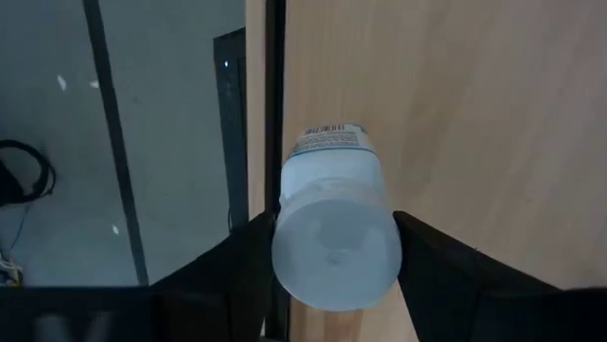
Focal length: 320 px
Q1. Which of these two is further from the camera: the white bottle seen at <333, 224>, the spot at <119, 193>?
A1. I think the spot at <119, 193>.

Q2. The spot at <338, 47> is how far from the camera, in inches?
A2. 6.3 in from the camera.

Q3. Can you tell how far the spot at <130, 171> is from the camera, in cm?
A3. That's 134.6 cm.

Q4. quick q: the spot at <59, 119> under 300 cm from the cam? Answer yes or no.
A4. yes

